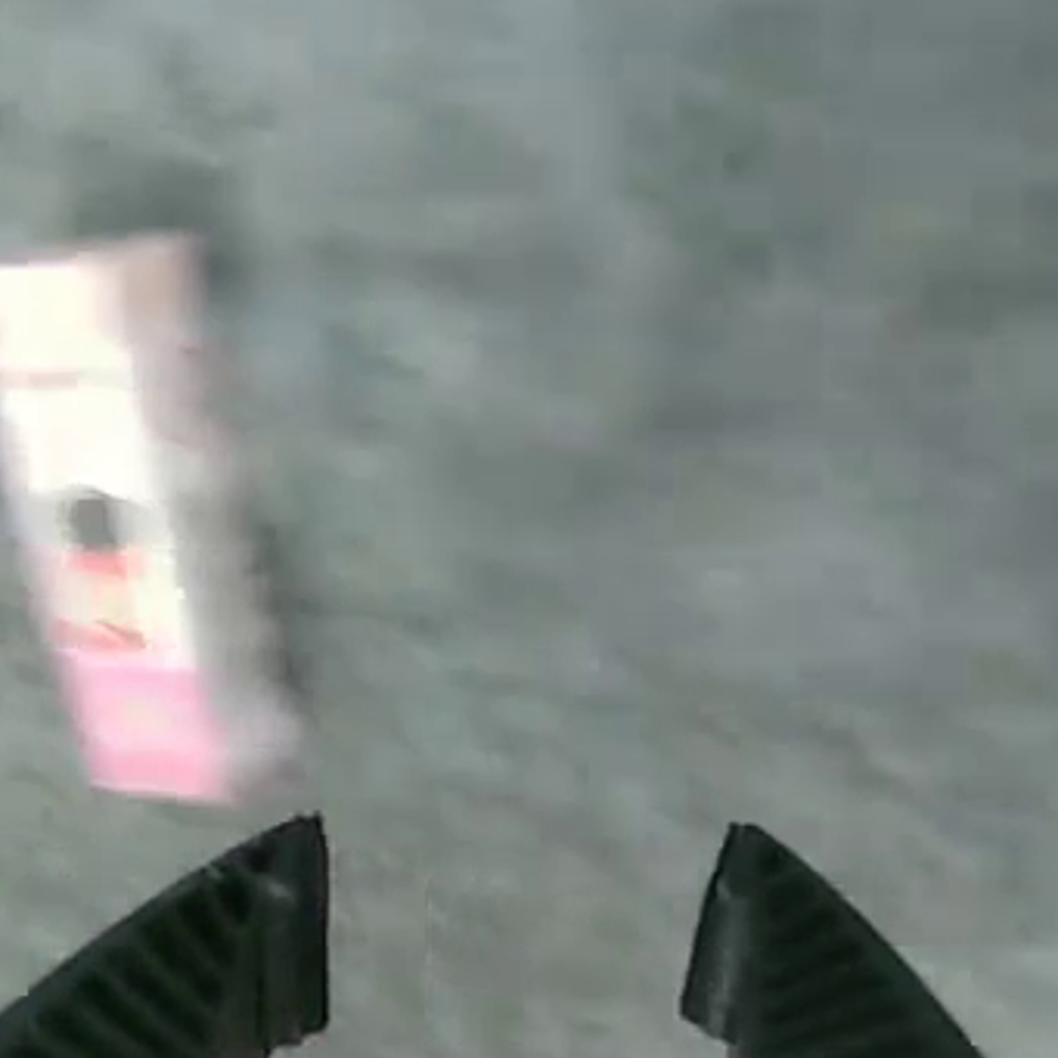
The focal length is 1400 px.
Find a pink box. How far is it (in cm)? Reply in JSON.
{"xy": [85, 339], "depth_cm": 13.2}
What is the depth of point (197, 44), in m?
0.14
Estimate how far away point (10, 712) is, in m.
0.17
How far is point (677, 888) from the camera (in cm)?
17.8
